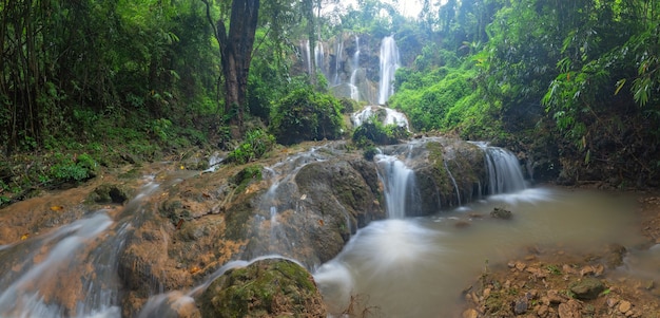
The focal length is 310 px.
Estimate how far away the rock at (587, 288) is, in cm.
302.9
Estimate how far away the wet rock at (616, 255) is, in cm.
391.1
